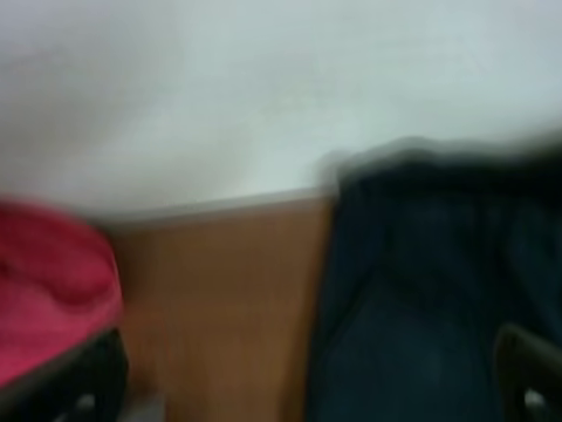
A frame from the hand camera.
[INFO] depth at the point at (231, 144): 0.261 m.
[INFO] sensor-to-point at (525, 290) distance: 0.271 m.
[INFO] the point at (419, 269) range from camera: 0.291 m.
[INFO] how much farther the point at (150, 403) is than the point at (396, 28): 0.096 m.
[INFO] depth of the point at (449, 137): 0.268 m.
